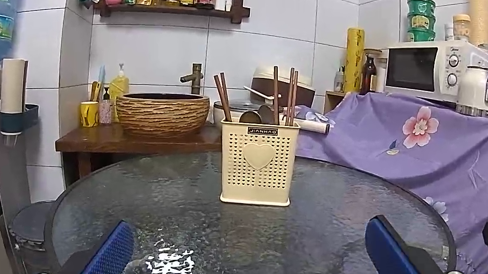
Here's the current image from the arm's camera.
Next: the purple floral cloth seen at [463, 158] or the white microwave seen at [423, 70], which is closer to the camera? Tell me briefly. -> The purple floral cloth is nearer the lens.
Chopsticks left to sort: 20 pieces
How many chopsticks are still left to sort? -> 20 pieces
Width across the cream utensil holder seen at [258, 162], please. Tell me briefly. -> Something like 13 cm.
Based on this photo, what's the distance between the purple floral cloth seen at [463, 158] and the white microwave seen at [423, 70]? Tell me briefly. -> 48 cm or so.
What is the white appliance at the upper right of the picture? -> A microwave
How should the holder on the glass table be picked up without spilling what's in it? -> Grip it firmly by its sides and keep it upright as you lift.
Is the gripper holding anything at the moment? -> No, the gripper's blue fingers are apart with nothing between them.
